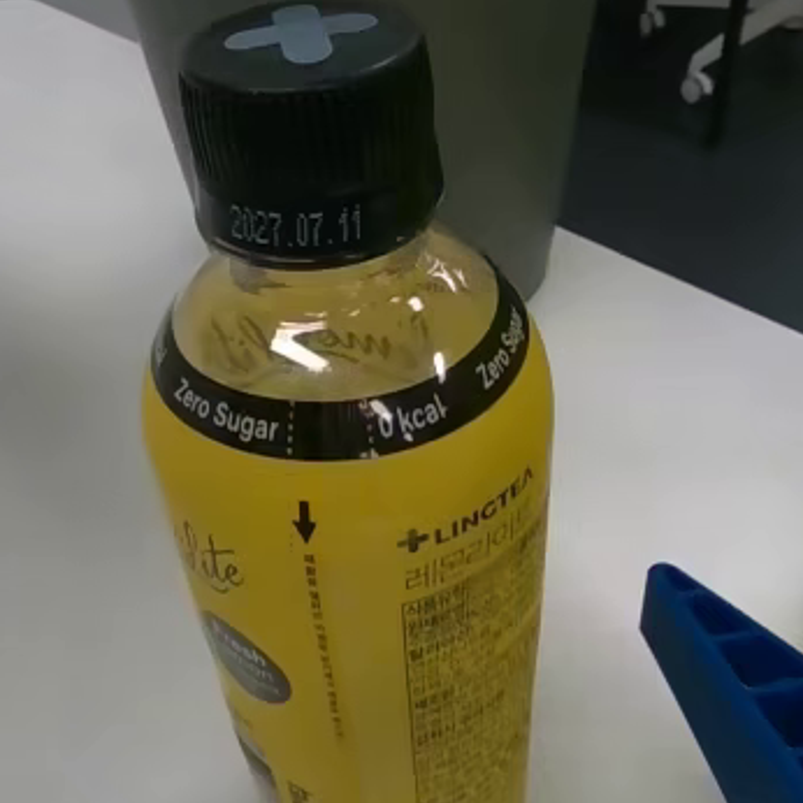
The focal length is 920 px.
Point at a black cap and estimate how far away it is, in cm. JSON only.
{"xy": [314, 121], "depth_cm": 9.9}
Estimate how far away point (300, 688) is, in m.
0.14
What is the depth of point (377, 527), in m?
0.12
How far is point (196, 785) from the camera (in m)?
0.25
